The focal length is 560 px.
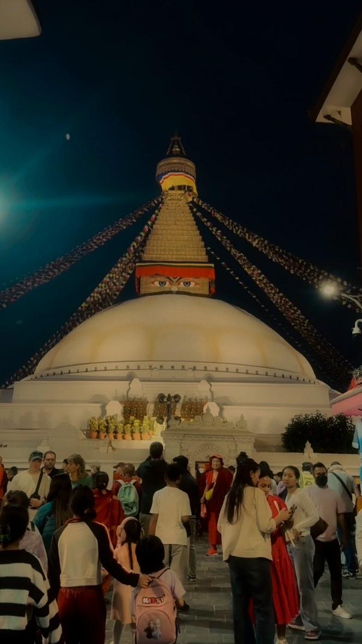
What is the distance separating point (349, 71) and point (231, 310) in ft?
61.2

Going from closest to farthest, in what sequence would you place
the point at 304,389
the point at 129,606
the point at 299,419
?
the point at 129,606, the point at 299,419, the point at 304,389

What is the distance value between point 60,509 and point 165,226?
34524 millimetres

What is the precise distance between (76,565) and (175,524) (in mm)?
1918

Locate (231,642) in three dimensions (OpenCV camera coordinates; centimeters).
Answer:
(44, 282, 502)

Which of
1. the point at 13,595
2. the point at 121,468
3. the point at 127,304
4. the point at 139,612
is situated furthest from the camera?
the point at 127,304

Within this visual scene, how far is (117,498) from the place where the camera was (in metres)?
6.92

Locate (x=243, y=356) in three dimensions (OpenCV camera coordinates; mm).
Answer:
(3179, 1739, 28872)

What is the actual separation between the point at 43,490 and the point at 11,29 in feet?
31.3

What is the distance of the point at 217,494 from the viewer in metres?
9.59

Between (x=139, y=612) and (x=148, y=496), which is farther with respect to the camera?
(x=148, y=496)

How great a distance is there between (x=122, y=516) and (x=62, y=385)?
2025cm

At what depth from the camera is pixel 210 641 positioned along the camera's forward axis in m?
5.03

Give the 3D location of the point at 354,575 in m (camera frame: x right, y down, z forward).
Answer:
(2.45, 3.57, 8.03)

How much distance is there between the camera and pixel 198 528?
488 inches

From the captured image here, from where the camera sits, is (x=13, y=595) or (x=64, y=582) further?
(x=64, y=582)

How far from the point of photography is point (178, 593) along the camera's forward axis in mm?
3278

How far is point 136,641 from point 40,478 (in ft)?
10.0

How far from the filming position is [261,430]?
24232mm

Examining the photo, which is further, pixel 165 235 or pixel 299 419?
pixel 165 235

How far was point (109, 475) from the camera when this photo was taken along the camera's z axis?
52.5 ft

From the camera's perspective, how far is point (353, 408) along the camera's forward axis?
20.5m

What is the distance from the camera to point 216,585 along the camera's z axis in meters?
7.27
